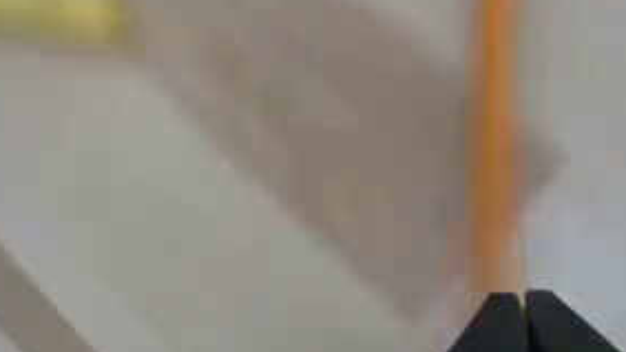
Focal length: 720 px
[INFO] the spot at <71, 297> depth from viewpoint (millimetres): 146
[INFO] camera-to-spot at <63, 346> distance (millimetres): 142
[INFO] the spot at <47, 308> camera distance (millimetres): 146
[INFO] camera depth of the spot at <235, 262> (millimetres): 144
[INFO] lens-to-spot at <489, 198> distance (millimetres): 139
[INFO] the spot at <317, 297> z distance from camera (millimetres): 139
[INFO] line length the spot at <213, 218> to the spot at <235, 262> (millimetres): 11
[INFO] the spot at <213, 218> camera range (millimetres): 149
